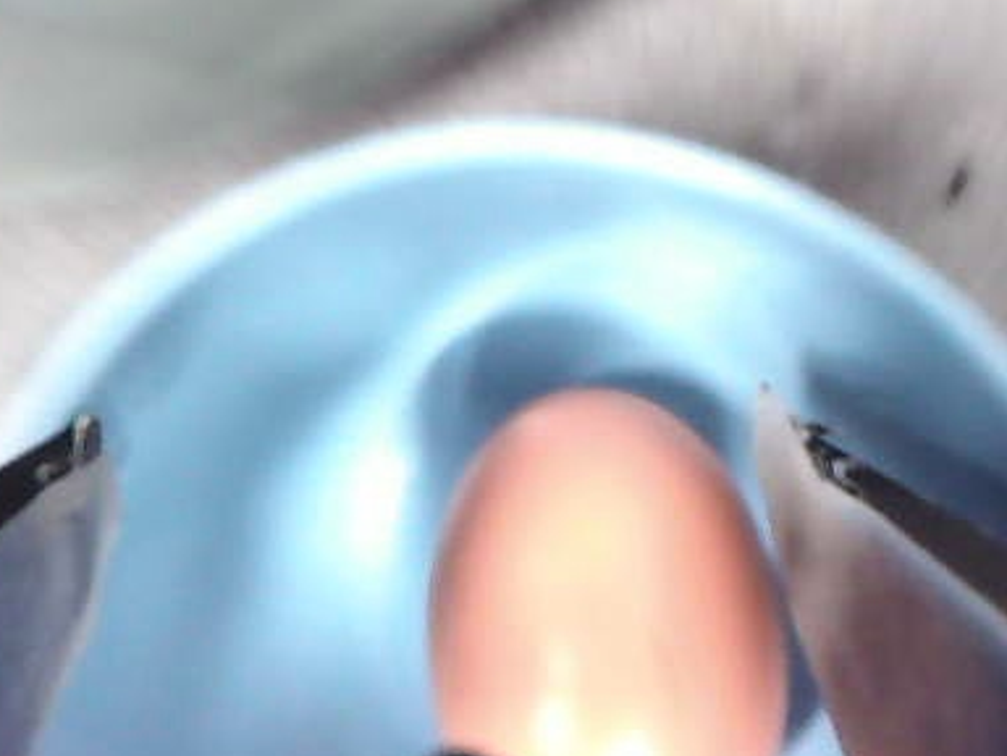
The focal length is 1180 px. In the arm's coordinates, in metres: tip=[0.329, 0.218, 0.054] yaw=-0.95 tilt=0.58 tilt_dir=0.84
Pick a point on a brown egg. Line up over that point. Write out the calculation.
Brown egg: pixel (614, 605)
Spot straight below the gripper: (463, 452)
Offset right in the picture ≈ 0.019 m
Offset up in the picture ≈ -0.017 m
Picture right, in the arm's axes = (cos(yaw), sin(yaw)) = (cos(-0.95), sin(-0.95)) = (0.582, -0.813)
Picture up, in the arm's axes = (-sin(yaw), cos(yaw)) = (0.813, 0.582)
Move = offset right × picture right + offset up × picture up = 0.019 × (0.582, -0.813) + (-0.017) × (0.813, 0.582) = (-0.003, -0.025) m
New position = tip + move = (0.329, 0.218) + (-0.003, -0.025) = (0.326, 0.193) m
Length of the move = √((-0.003)² + (-0.025)²) = 0.025 m
Lined up to begin with (within 0.02 m)? 0.025 ≥ 0.02, so no
